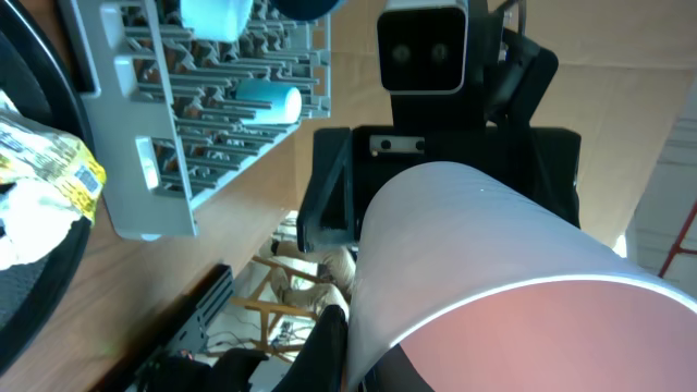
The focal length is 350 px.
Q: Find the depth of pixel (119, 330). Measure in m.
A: around 0.42 meters
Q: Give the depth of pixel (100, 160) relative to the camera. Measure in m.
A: around 0.35 meters
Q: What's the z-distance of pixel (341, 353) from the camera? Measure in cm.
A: around 8 centimeters
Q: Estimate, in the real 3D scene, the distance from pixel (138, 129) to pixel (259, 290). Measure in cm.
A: around 207 centimeters
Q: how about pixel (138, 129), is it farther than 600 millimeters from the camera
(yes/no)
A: no
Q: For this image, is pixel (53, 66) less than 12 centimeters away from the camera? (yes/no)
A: no
